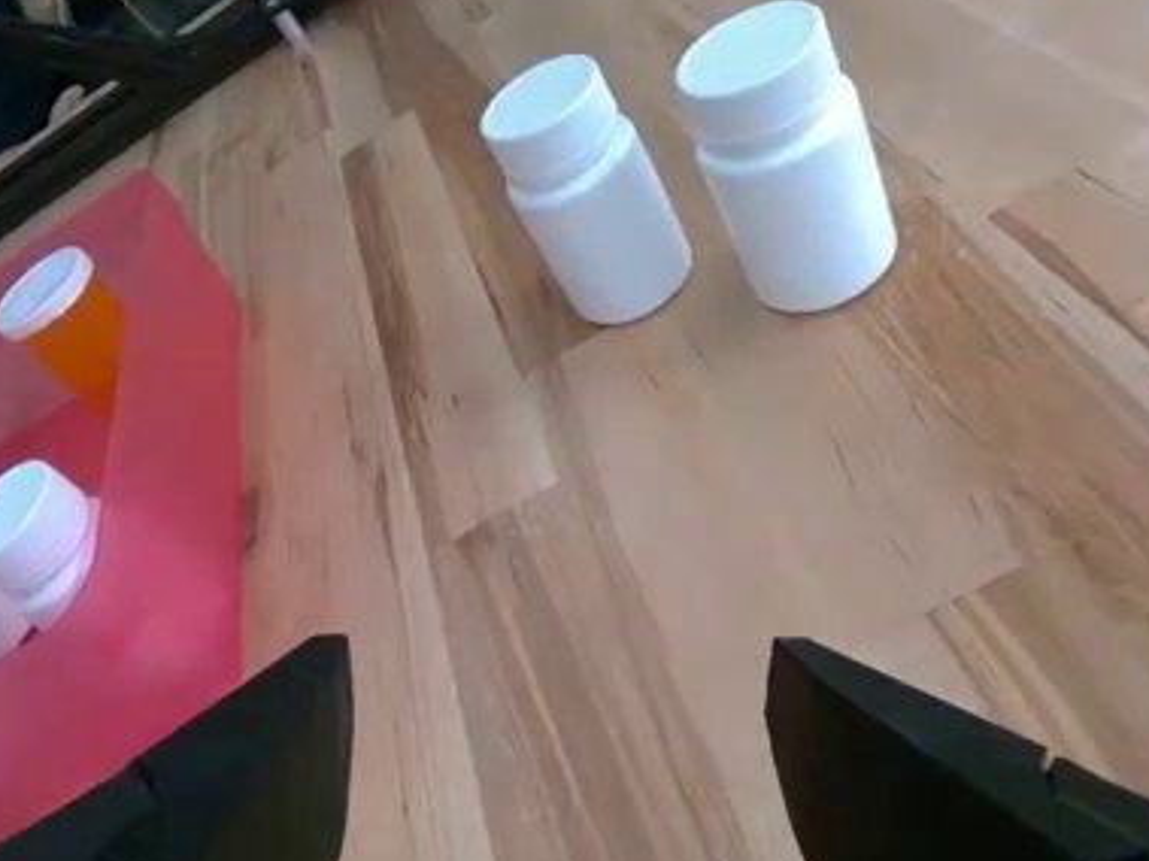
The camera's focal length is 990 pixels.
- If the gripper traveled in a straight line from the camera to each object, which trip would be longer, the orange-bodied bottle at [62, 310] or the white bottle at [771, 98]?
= the orange-bodied bottle
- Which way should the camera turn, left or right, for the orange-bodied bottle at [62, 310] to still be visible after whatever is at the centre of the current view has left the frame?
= left
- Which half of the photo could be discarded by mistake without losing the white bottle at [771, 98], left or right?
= left
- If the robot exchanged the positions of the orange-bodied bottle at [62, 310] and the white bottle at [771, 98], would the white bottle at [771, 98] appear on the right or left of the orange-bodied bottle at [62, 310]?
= left
